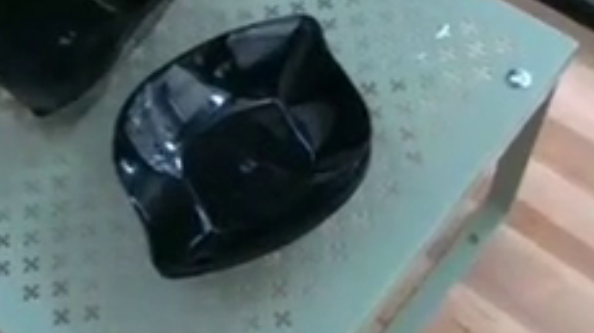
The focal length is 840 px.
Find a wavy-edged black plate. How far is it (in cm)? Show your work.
Position in the image: (246, 135)
Edge pixels: (126, 194), (359, 95)
Size in pixels = √((359 − 126)² + (194 − 95)²) = 253 px
Physical size ≈ 8.9 cm
Depth = focal length × physical size ÷ size in pixels = 840 × 8.9 ÷ 253 = 29.5 cm
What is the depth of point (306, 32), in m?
0.306
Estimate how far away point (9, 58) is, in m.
0.316
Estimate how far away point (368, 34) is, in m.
0.341
